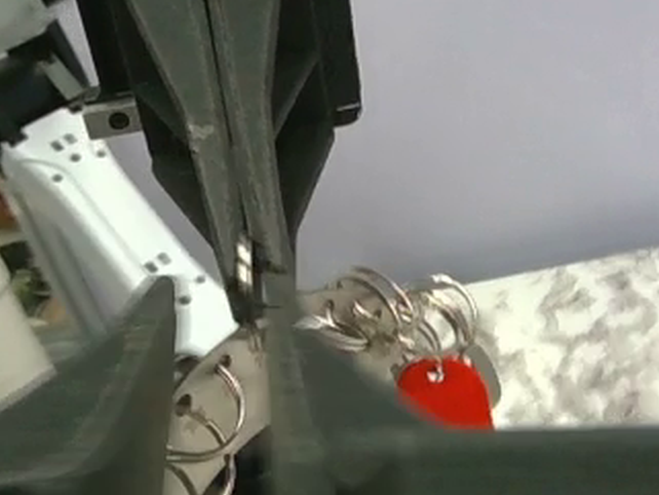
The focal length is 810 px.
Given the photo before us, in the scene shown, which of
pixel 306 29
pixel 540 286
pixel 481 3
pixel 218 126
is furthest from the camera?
pixel 540 286

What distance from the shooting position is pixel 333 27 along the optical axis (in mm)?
212

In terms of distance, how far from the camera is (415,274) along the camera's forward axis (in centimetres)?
80.3

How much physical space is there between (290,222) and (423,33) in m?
0.531

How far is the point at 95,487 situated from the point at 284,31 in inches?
6.23

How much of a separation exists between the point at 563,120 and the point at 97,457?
2.258ft

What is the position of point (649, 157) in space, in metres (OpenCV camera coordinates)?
(0.276, -0.079, 0.720)

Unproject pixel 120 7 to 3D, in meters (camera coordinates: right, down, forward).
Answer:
(-0.052, -0.060, 0.194)

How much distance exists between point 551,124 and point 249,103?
0.591m

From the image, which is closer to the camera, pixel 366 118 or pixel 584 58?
pixel 584 58

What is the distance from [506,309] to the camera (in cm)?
71.3

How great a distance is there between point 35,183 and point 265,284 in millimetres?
412

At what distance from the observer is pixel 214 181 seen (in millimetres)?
161

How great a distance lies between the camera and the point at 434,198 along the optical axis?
0.759m

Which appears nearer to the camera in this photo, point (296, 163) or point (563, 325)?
point (296, 163)

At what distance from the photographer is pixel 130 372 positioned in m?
0.096

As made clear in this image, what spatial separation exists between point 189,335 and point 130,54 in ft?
1.023

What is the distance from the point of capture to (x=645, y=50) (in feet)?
2.211

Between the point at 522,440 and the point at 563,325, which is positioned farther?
the point at 563,325

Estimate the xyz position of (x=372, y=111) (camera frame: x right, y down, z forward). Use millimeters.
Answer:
(38, -122, 723)

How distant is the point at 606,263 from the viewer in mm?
723

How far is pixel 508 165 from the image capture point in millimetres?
735

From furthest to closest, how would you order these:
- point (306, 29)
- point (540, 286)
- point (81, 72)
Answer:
1. point (540, 286)
2. point (81, 72)
3. point (306, 29)
